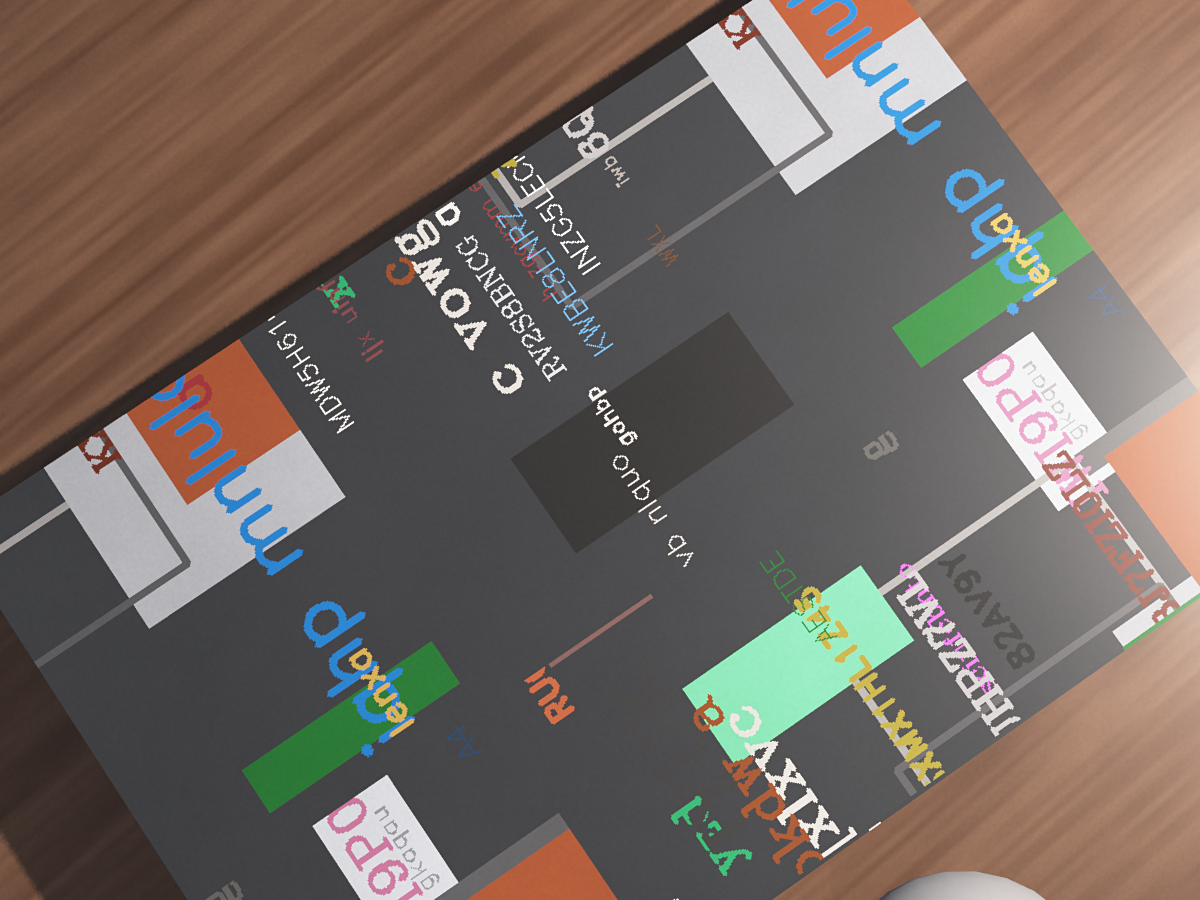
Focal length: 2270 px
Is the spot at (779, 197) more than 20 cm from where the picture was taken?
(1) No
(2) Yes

(2) Yes

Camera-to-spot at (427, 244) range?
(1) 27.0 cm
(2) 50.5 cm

(2) 50.5 cm

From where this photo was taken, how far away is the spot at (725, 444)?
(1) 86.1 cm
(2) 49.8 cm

(2) 49.8 cm

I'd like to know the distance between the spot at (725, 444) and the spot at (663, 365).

2.2 cm.

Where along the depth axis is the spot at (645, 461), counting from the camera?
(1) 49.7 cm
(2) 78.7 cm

(1) 49.7 cm

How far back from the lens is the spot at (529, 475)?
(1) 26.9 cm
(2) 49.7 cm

(2) 49.7 cm

